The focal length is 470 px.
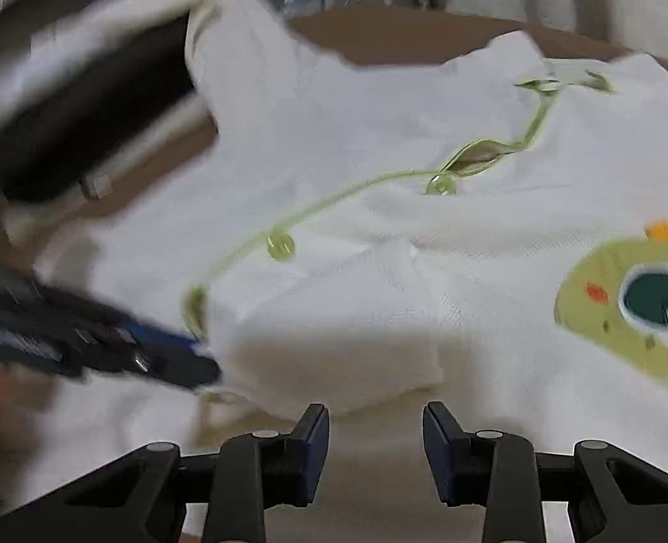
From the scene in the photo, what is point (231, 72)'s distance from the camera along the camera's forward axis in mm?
466

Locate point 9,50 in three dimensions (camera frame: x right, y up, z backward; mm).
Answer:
(-774, 541, -864)

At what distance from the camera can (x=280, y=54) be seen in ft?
1.504

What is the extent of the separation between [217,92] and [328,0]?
2.647 ft

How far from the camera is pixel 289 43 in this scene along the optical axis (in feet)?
1.507

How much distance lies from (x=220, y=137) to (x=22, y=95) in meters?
0.246

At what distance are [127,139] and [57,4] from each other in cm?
72.6

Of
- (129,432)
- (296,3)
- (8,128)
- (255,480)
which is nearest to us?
(255,480)

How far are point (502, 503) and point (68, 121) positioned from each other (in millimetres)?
525

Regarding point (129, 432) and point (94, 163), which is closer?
point (129, 432)

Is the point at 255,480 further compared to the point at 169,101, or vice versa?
the point at 169,101

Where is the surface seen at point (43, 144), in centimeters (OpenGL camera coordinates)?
(-30.7, 14.0, -43.2)

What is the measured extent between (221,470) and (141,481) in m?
0.015

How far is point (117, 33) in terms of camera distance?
44.8 centimetres

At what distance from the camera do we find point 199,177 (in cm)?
41.7

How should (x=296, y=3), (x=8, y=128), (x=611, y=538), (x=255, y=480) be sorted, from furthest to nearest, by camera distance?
(x=296, y=3) → (x=8, y=128) → (x=255, y=480) → (x=611, y=538)

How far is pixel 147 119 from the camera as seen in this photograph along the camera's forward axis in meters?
0.492

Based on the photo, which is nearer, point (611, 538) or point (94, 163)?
point (611, 538)

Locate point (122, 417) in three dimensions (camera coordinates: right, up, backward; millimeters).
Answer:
(-116, -76, -234)

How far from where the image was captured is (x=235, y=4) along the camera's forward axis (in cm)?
44.3

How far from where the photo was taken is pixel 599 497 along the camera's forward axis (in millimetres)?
64

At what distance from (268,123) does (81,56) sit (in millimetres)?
239

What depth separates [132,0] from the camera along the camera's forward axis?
1.439ft
